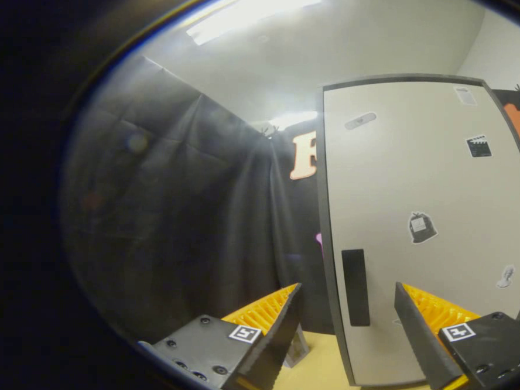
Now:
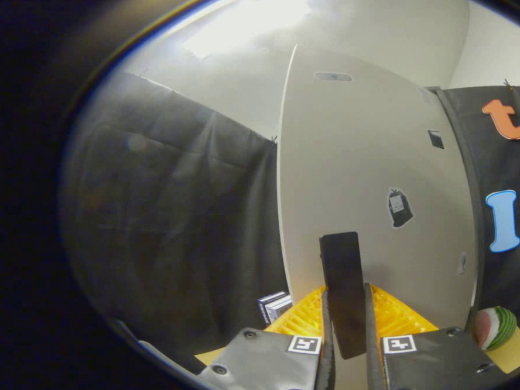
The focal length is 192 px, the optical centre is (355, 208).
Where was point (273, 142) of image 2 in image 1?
[265, 137]
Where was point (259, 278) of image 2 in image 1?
[245, 294]
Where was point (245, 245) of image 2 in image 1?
[227, 253]
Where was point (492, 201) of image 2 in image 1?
hidden
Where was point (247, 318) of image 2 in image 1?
hidden
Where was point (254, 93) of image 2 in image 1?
[246, 82]
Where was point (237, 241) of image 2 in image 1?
[217, 248]
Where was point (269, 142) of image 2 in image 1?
[259, 134]
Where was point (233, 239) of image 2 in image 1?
[213, 246]
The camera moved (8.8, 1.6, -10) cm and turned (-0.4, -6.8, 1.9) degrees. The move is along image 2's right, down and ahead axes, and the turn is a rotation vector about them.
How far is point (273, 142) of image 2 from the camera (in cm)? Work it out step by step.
In image 1: (265, 137)
Lens distortion: too large to triangulate
Depth by eye ≈ 109.1 cm
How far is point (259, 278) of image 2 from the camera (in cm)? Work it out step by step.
In image 1: (245, 294)
Lens distortion: too large to triangulate
Depth by eye ≈ 81.0 cm
